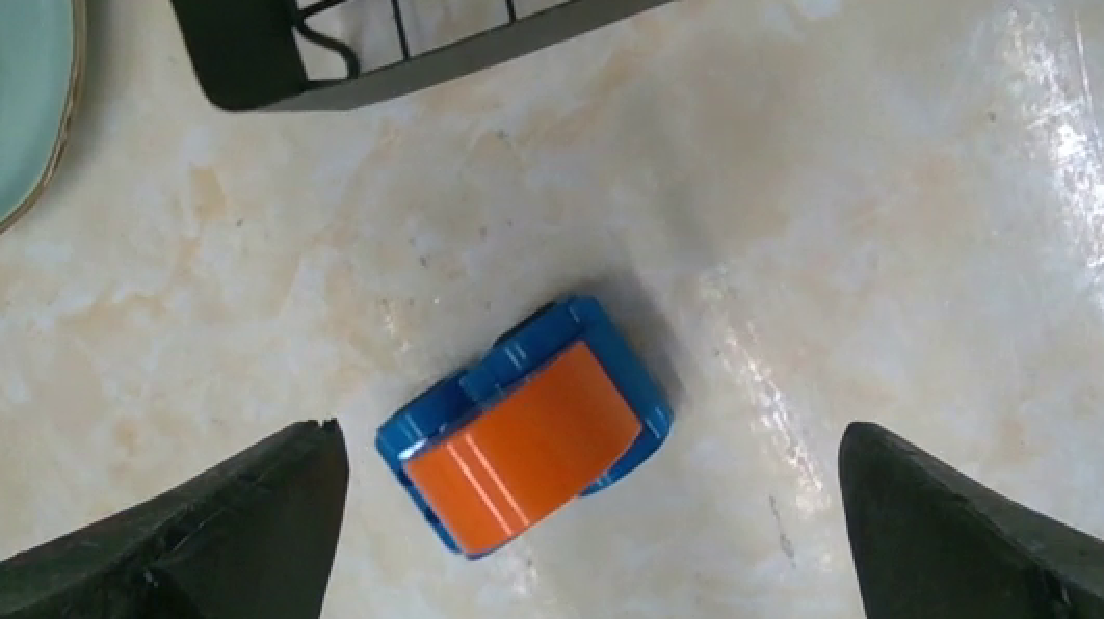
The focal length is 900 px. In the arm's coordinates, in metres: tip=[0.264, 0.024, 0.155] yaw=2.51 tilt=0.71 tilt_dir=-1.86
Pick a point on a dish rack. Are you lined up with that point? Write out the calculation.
Dish rack: at (242, 13)
Where the gripper would land if lowered vertically: (716, 284)
Error right in the picture ~ -0.126 m
Error up in the picture ~ 0.080 m
Picture right, in the arm's axes = (cos(yaw), sin(yaw)) = (cos(2.51), sin(2.51)) = (-0.807, 0.590)
Picture up, in the arm's axes = (-sin(yaw), cos(yaw)) = (-0.590, -0.807)
Move = error right * picture right + error up * picture up = -0.126 * (-0.807, 0.590) + 0.080 * (-0.590, -0.807) = (0.054, -0.139) m
New position = tip + move = (0.264, 0.024) + (0.054, -0.139) = (0.318, -0.115) m
Distance to move = sqrt(0.054**2 + (-0.139)**2) = 0.149 m
Lined up (within 0.02 m)? 0.149 >= 0.02, so no
